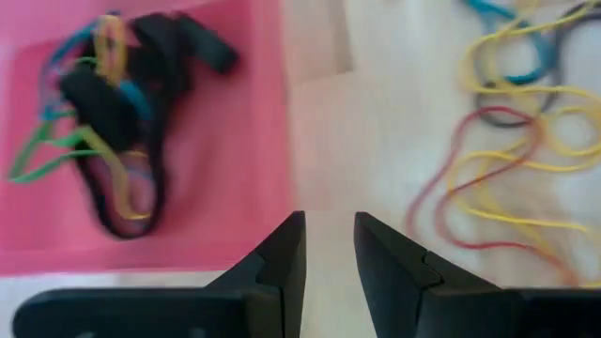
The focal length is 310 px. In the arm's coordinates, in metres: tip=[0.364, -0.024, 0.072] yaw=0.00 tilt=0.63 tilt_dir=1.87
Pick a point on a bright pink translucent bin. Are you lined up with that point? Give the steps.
Bright pink translucent bin: pixel (226, 146)
Spot straight below the gripper: (346, 233)
Gap right in the image: about -0.073 m
Gap up in the image: about 0.055 m
Image right, in the arm's axes = (cos(yaw), sin(yaw)) = (cos(0.00), sin(0.00)) = (1.000, 0.000)
Image up, in the arm's axes = (-sin(yaw), cos(yaw)) = (0.000, 1.000)
Move = gap right * image right + gap up * image up = -0.073 * (1.000, 0.000) + 0.055 * (0.000, 1.000) = (-0.073, 0.055) m
New position = tip + move = (0.364, -0.024) + (-0.073, 0.055) = (0.291, 0.031) m
Distance to move = sqrt((-0.073)^2 + 0.055^2) = 0.091 m
Lined up (within 0.02 m)? 0.091 >= 0.02, so no
